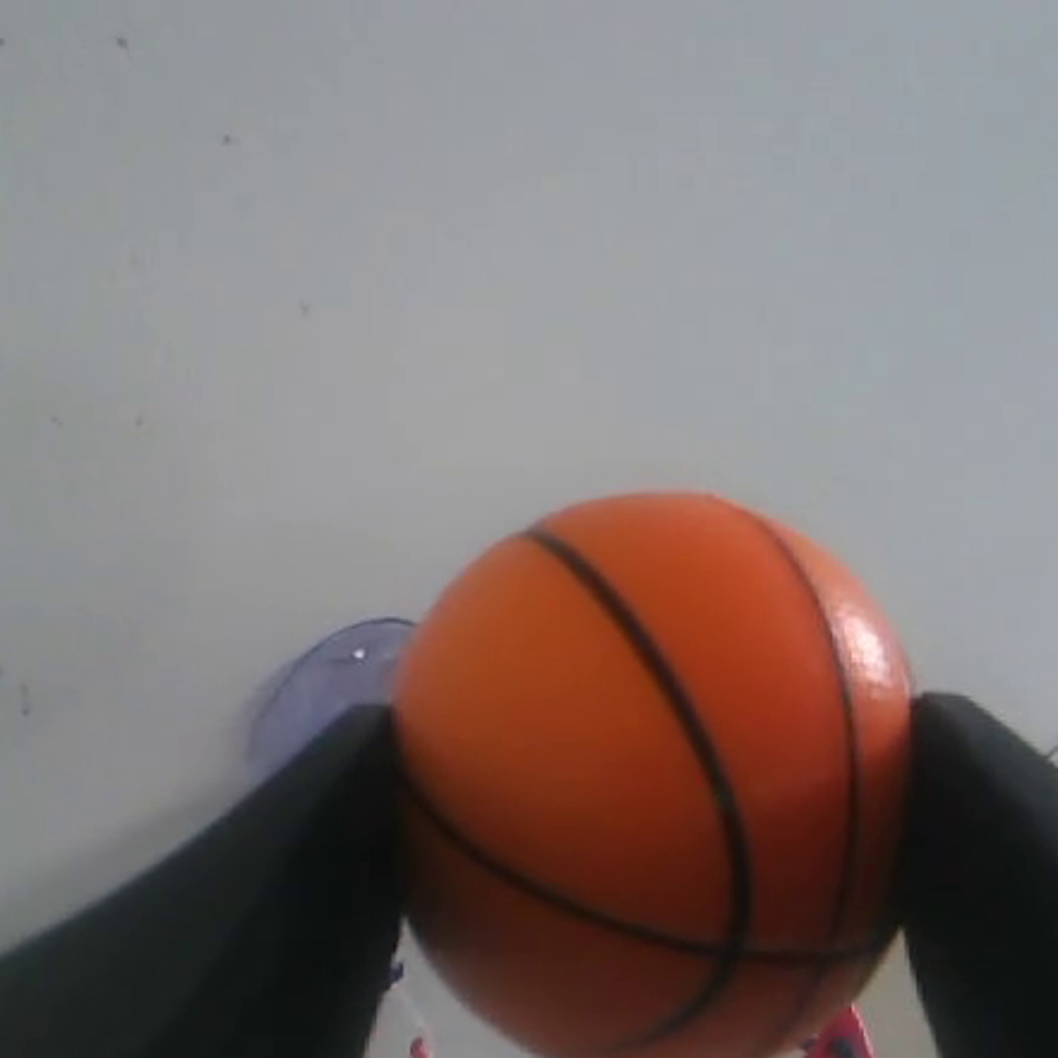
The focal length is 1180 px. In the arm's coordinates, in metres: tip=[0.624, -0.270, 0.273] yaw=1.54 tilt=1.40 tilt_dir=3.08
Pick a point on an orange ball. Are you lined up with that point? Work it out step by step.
Orange ball: pixel (651, 780)
Where the gripper would land, going straight down: (669, 837)
Gap right in the image ≈ -0.005 m
Gap up in the image ≈ -0.009 m (as if seen from straight overhead; perspective puts the point's pixel above the landing spot)
Image right, in the arm's axes = (cos(yaw), sin(yaw)) = (cos(1.54), sin(1.54)) = (0.031, 1.000)
Image up, in the arm's axes = (-sin(yaw), cos(yaw)) = (-1.000, 0.031)
Move = gap right × image right + gap up × image up = -0.005 × (0.031, 1.000) + (-0.009) × (-1.000, 0.031) = (0.009, -0.005) m
Goal = tip + move = (0.624, -0.270) + (0.009, -0.005) = (0.633, -0.275) m
Length of the move = √(0.009² + (-0.005)²) = 0.010 m
Lined up (within 0.02 m)? 0.010 < 0.02, so yes
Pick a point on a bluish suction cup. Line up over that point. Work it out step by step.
Bluish suction cup: pixel (317, 699)
Where the gripper would land, going straight down: (669, 837)
Gap right in the image ≈ -0.050 m
Gap up in the image ≈ 0.076 m
Image right, in the arm's axes = (cos(yaw), sin(yaw)) = (cos(1.54), sin(1.54)) = (0.031, 1.000)
Image up, in the arm's axes = (-sin(yaw), cos(yaw)) = (-1.000, 0.031)
Move = gap right × image right + gap up × image up = -0.050 × (0.031, 1.000) + 0.076 × (-1.000, 0.031) = (-0.078, -0.048) m
Goal = tip + move = (0.624, -0.270) + (-0.078, -0.048) = (0.546, -0.318) m
Length of the move = √((-0.078)² + (-0.048)²) = 0.092 m
Already lined up (within 0.02 m)? 0.092 ≥ 0.02, so no
